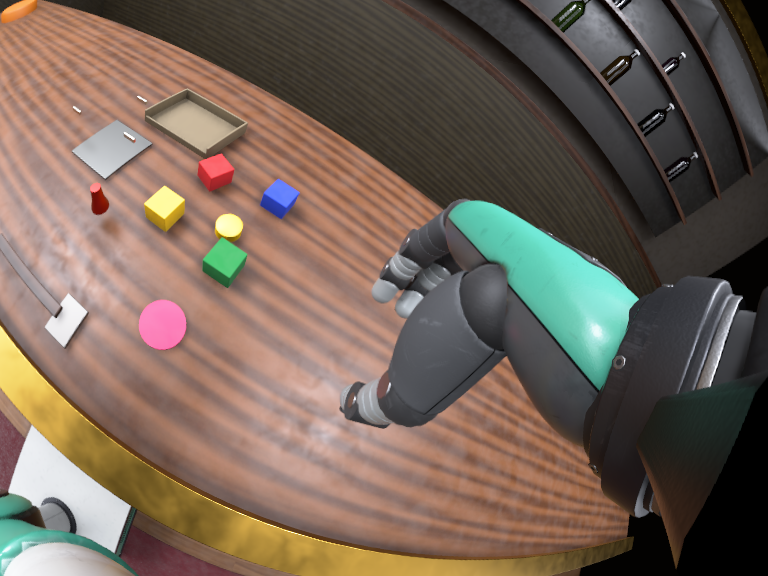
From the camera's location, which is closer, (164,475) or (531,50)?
(164,475)

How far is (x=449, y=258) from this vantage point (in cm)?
20.6

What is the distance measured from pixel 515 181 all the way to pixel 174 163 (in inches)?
77.83

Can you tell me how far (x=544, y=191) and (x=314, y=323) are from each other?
1951 mm

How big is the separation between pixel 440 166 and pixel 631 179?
52.08 inches

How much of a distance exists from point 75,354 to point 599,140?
7.299 ft

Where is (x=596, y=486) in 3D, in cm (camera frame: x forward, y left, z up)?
(77.0, -80.7, -75.4)

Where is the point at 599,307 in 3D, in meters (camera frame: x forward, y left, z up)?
(0.063, -0.054, -0.005)

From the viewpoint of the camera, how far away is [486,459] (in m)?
0.581

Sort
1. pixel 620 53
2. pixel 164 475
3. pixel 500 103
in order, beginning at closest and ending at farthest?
pixel 164 475 < pixel 620 53 < pixel 500 103

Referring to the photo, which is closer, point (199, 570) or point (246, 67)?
point (199, 570)

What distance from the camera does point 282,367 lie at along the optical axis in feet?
1.498

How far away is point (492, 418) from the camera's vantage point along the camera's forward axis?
64.4 cm

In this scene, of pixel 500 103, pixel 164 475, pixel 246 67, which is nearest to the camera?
pixel 164 475

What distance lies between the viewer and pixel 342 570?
31.0 centimetres

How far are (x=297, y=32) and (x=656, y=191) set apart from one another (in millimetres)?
2573

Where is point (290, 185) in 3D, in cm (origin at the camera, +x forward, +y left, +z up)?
(63.0, 21.0, 23.0)

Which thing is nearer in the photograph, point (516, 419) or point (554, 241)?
point (554, 241)

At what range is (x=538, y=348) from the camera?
7.2 cm

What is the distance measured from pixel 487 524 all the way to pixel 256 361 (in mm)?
598

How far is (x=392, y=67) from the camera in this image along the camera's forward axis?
59.58 inches

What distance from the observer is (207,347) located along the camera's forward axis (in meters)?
0.403

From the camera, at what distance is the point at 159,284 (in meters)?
0.395
